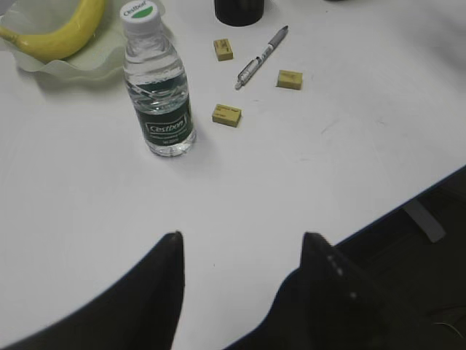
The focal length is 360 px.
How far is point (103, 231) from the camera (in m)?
0.364
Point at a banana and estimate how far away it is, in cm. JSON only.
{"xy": [59, 44], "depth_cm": 48.4}
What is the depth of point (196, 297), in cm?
32.8
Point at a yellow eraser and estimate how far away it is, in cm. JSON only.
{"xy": [226, 114], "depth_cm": 43.6}
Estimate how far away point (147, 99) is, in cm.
33.7
